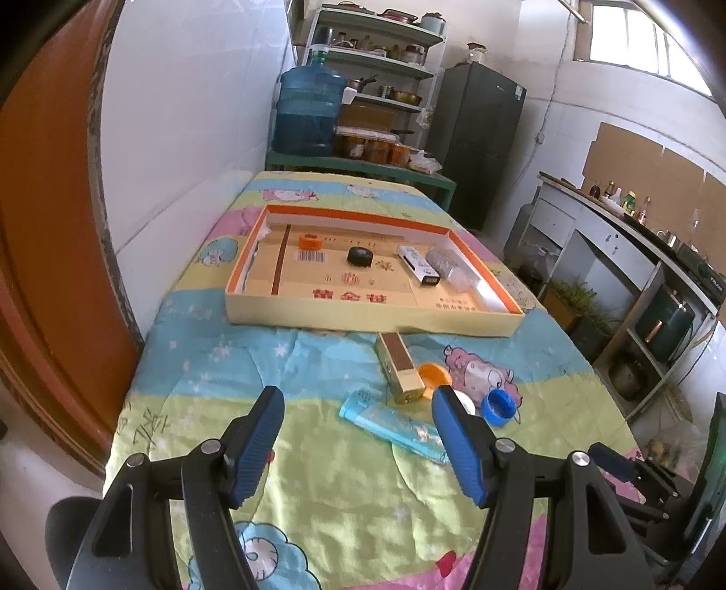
Question: Which has the larger distance to the camera, the orange cap seen at (434, 375) or the light blue lighter seen at (393, 427)?
Answer: The orange cap.

Question: Is it the gold box seen at (399, 370) or the shallow cardboard tray seen at (363, 320) that's farther from the camera?
Answer: The shallow cardboard tray.

Question: i need the depth for the orange tape roll seen at (310, 241)
Answer: 0.322 m.

Question: Can you tell how far the spot at pixel (531, 111) is from the camera?
Answer: 1.535 m.

Question: How far is the white-and-black box seen at (419, 265) from me, looking through this camera?
Answer: 0.335 m.

Question: Let me know the depth of the spot at pixel (557, 439).
Answer: 0.186 m.

